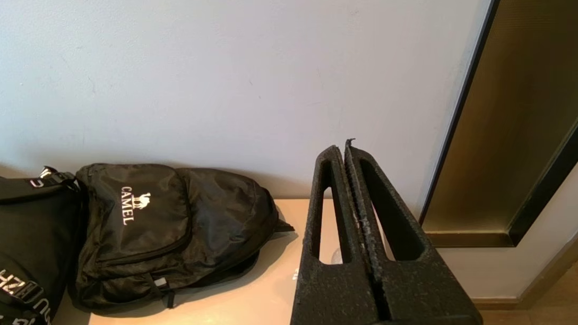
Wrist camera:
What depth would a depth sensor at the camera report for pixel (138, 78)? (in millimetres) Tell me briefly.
Pixel (138, 78) sits 632 millimeters from the camera.
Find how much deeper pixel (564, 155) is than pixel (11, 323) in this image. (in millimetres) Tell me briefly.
In this image, pixel (564, 155) is behind pixel (11, 323) by roughly 218 millimeters.
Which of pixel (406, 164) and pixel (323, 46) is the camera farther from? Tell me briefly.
Comparing pixel (406, 164) with pixel (323, 46), the object at greater depth is pixel (406, 164).
